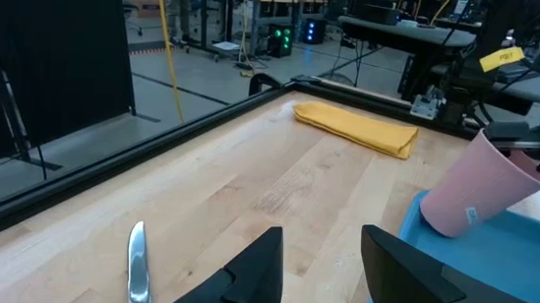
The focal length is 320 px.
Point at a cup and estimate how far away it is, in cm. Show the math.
Pixel: (484, 187)
Opposite edges: (449, 236), (522, 148)
Size in the image = sqrt((522 - 449)**2 + (236 - 148)**2) = 114 px
Physical size ~ 11.9 cm
Distance = focal length * physical size / size in the image = 320 * 11.9 / 114 = 33.4 cm
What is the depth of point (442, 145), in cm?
64.0
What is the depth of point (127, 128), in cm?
256.3
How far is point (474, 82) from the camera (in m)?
0.630
